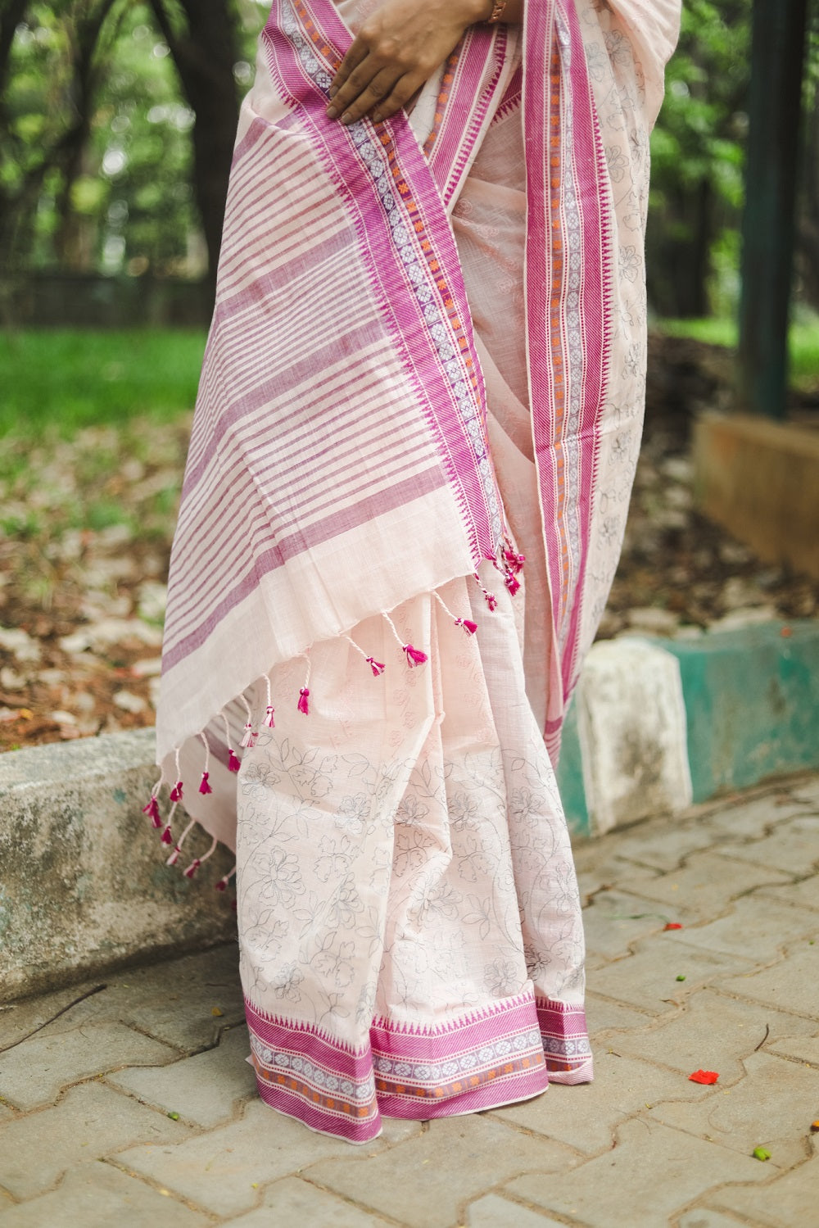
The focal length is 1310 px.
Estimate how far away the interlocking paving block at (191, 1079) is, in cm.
205.1
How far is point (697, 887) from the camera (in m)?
2.912
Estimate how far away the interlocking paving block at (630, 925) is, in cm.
271.7
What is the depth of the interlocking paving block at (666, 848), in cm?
317.2
